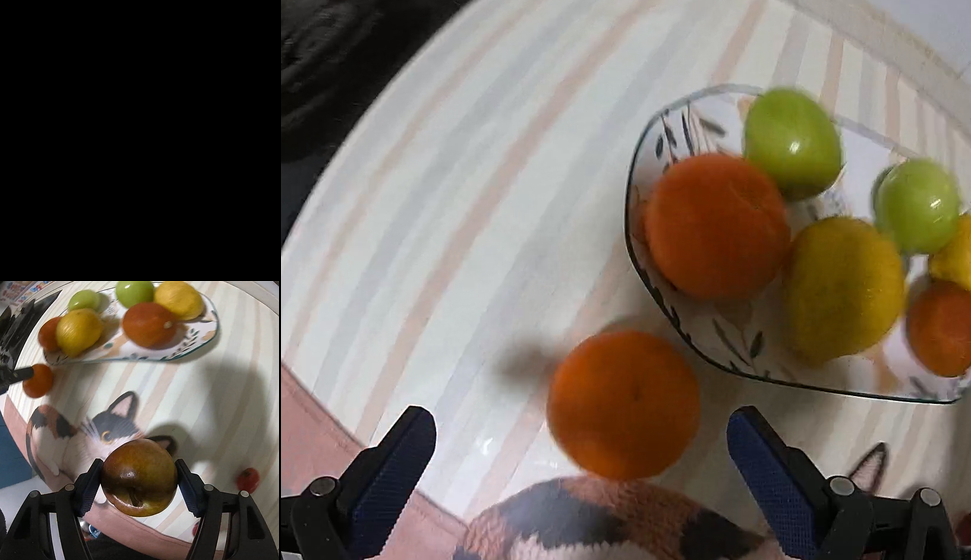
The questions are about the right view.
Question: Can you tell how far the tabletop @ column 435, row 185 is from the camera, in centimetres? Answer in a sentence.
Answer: The distance between the lens and the tabletop @ column 435, row 185 is 18.9 centimetres.

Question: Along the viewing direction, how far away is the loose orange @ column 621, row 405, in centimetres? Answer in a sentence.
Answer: From where the picture was taken, the loose orange @ column 621, row 405 is about 12.2 centimetres away.

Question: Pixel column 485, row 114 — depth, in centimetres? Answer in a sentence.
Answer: Pixel column 485, row 114 lies at roughly 20.1 centimetres from the camera.

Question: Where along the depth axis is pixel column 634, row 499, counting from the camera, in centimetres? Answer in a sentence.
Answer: In camera coordinates, pixel column 634, row 499 has a depth of 15.7 centimetres.

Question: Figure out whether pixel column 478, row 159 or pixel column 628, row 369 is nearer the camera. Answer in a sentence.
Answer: Checking pixel column 628, row 369 against pixel column 478, row 159, the one with less depth is pixel column 628, row 369.

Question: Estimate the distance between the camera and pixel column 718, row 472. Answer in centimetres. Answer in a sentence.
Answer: The distance from the camera to pixel column 718, row 472 comes out to 16.1 centimetres.

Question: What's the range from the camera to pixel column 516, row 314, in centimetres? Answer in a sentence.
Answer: In camera coordinates, pixel column 516, row 314 has a depth of 17.5 centimetres.

